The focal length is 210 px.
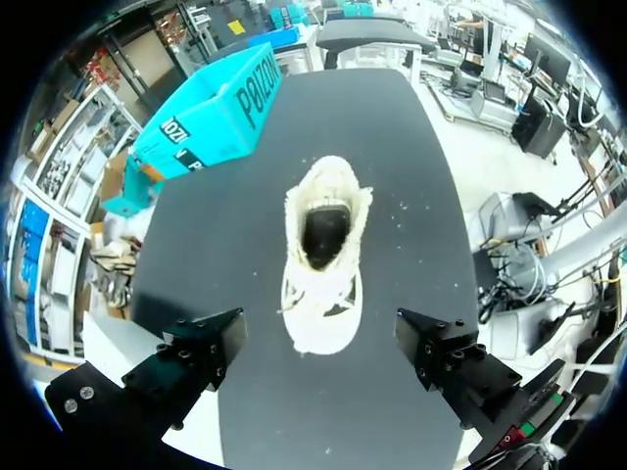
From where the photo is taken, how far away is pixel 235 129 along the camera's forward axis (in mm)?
327

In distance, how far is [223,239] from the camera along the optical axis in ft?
1.081

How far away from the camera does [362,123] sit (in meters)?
0.377

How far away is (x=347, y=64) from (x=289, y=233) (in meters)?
1.394

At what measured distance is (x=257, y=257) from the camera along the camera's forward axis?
306 mm

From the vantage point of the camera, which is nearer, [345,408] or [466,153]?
[345,408]

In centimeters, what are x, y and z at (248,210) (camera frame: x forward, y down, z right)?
(34.2, -5.3, -12.3)

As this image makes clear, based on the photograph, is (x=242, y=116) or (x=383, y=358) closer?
(x=383, y=358)

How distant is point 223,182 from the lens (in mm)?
381

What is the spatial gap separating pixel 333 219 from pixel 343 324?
0.114 m

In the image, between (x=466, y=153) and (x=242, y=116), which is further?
(x=466, y=153)

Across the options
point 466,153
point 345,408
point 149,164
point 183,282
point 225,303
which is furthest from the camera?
point 466,153

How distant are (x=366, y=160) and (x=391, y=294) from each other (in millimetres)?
228

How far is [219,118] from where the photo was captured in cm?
29.7

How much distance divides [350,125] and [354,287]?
332 millimetres

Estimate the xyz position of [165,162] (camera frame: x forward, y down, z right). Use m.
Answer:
(0.374, -0.192, -0.377)

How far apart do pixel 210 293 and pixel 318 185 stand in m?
0.244

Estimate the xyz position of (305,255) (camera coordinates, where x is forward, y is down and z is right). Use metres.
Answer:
(0.209, 0.014, -0.014)

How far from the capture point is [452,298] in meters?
0.234

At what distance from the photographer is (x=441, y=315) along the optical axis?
0.229m

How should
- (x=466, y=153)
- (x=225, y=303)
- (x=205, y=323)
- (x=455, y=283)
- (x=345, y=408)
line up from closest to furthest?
(x=205, y=323) → (x=345, y=408) → (x=455, y=283) → (x=225, y=303) → (x=466, y=153)

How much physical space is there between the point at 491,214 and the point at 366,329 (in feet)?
3.211

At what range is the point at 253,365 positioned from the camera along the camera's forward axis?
9.65 inches
